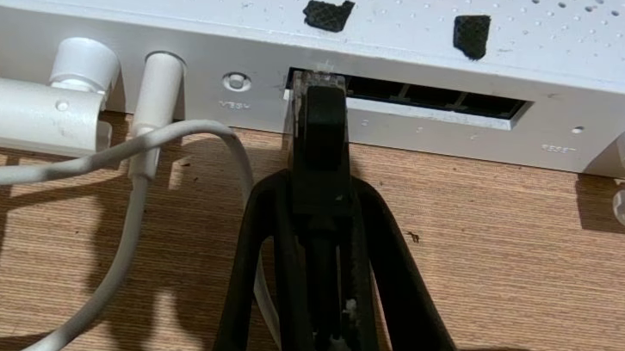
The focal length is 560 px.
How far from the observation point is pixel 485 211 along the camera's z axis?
0.14m

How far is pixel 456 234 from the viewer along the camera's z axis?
0.13 meters

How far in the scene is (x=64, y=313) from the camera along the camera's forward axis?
0.358ft

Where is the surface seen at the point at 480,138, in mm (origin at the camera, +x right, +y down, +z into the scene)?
(39, -9, 137)

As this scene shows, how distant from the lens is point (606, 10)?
0.13 metres

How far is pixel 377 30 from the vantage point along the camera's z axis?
0.12m

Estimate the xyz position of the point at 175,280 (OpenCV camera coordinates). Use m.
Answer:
(-0.029, 0.023, 0.116)

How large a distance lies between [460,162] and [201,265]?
0.07m

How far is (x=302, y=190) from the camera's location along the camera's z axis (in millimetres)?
106

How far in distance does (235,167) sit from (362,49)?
0.04m

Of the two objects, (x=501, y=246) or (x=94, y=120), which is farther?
(x=501, y=246)

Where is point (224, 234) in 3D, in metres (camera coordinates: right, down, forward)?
(-0.020, 0.013, 0.123)

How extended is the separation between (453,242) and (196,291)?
60mm

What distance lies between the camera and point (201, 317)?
11.3 cm

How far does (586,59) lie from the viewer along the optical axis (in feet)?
0.40

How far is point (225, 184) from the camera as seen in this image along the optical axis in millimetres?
129

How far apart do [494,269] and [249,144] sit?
65 millimetres

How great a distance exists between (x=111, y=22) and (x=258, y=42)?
0.03 meters

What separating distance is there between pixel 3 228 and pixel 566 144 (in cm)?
13.0
